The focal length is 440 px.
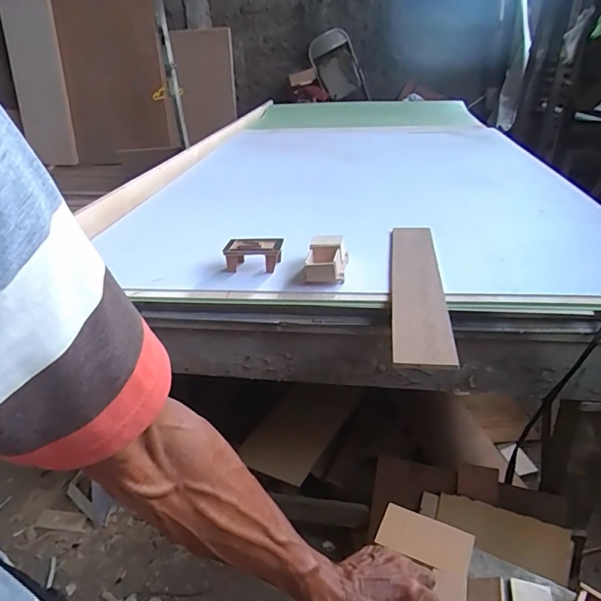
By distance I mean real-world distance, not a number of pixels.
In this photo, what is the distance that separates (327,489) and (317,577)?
0.816m

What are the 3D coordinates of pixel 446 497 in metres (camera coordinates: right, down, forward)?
(0.321, 0.433, 0.965)

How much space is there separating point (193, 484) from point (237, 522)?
4.9cm

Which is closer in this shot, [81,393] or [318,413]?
[81,393]

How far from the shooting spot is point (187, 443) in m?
0.317

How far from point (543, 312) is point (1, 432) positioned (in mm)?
741

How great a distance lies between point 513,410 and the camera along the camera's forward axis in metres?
1.439

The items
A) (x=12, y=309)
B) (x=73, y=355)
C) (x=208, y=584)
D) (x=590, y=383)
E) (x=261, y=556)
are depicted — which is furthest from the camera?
(x=208, y=584)

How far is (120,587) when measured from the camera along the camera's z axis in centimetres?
105.8

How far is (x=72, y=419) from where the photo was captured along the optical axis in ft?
0.775

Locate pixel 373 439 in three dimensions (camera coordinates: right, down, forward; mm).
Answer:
(229, 437, 1376)

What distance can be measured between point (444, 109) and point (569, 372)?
186.8 centimetres

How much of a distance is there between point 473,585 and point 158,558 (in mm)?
920

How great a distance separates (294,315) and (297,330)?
33 millimetres

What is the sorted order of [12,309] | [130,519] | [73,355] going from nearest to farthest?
1. [12,309]
2. [73,355]
3. [130,519]

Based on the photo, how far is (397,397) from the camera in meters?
1.435

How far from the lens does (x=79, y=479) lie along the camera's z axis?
1.320 m

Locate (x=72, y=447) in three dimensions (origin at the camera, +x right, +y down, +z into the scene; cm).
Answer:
(-12.9, 8.3, 24.8)

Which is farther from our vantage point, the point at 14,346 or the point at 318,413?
the point at 318,413

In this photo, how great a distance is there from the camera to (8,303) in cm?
18.9

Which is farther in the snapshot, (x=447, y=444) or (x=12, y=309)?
(x=447, y=444)

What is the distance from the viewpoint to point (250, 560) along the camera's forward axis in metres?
0.352

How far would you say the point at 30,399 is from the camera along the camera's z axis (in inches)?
8.37
